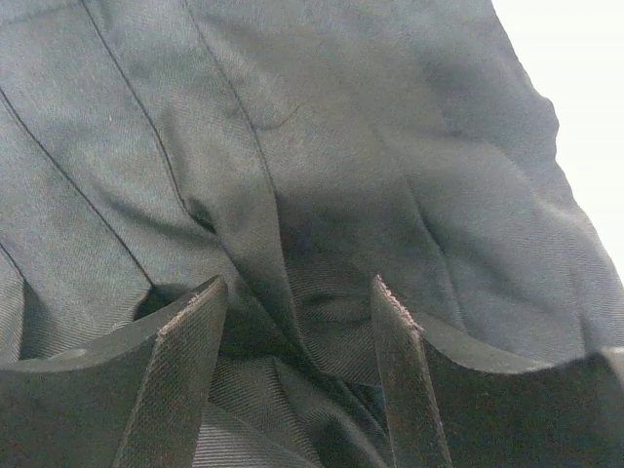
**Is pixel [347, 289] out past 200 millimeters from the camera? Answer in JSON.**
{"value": false}

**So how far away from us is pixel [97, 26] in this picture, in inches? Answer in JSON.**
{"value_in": 5.7}

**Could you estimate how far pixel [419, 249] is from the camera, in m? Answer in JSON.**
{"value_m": 0.169}

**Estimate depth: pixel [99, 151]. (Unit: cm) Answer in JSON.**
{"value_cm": 15.7}

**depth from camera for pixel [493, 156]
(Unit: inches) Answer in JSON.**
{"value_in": 6.7}

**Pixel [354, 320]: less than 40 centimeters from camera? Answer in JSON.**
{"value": true}

